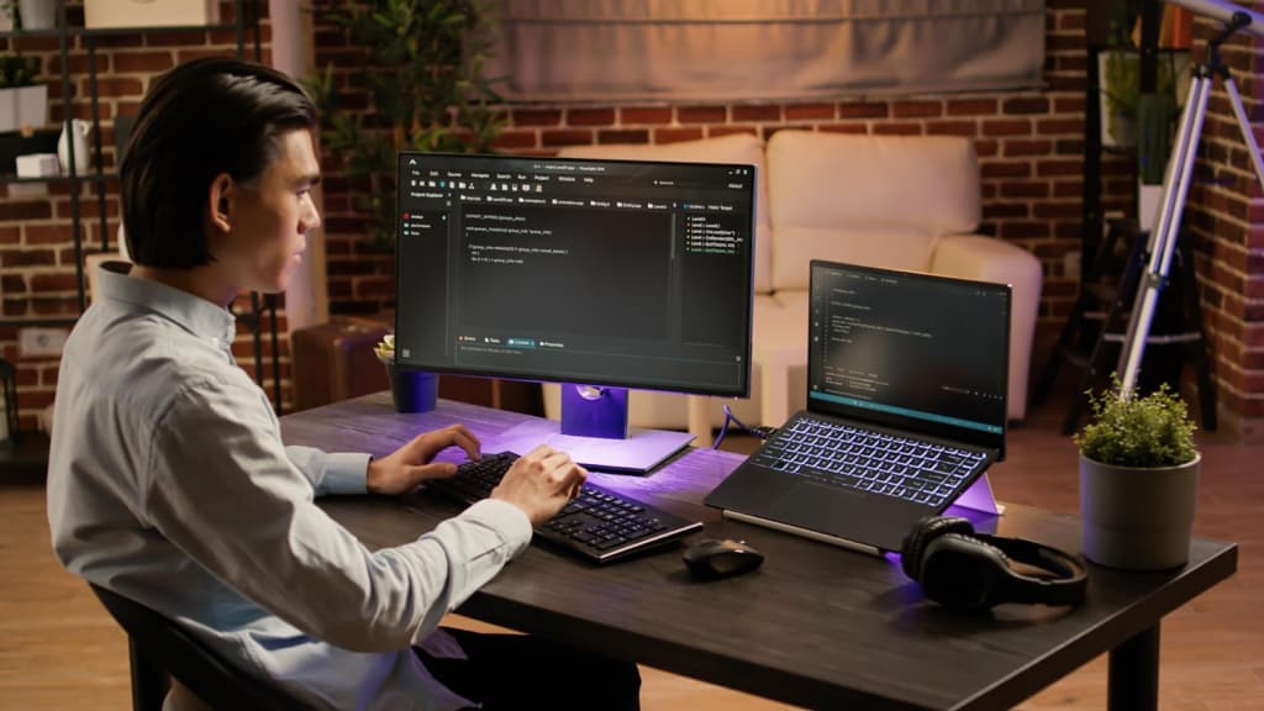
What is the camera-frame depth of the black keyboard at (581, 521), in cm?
215.4
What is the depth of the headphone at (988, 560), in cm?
184.7
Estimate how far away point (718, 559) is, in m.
2.004
